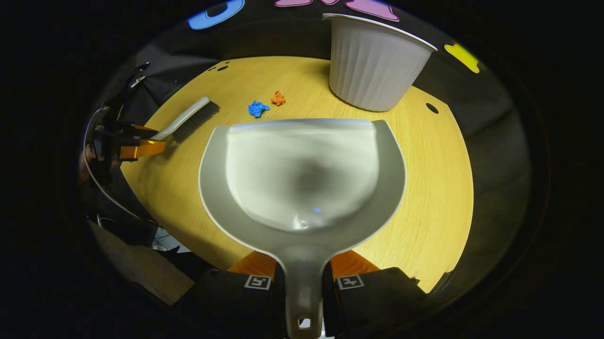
Prompt: What is the true 3D distance from the scraps located at (257, 108) to the broom located at (186, 120)? No need to be exact.
Response: approximately 0.19 metres

Prompt: Between the grey-white dustpan located at (302, 174) and the broom located at (186, 120), which is at greater depth?
Response: the broom

Prompt: Camera distance of the scraps located at (257, 108)? No need to be exact.
Response: approximately 0.29 metres

Prompt: Find out if the spot at pixel (393, 239) is farther than 0.11 metres from the camera
Return a boolean.
Response: true

Prompt: What's the additional depth of the spot at pixel (281, 188) compared with the spot at pixel (400, 192)? No need to be exact.
Response: approximately 0.05 metres

Prompt: In this picture, how far from the camera is the spot at pixel (264, 212)? No need to be exact.
Response: approximately 0.16 metres

Prompt: Estimate the camera's range to the spot at pixel (276, 227). No need to be exact.
Response: approximately 0.15 metres

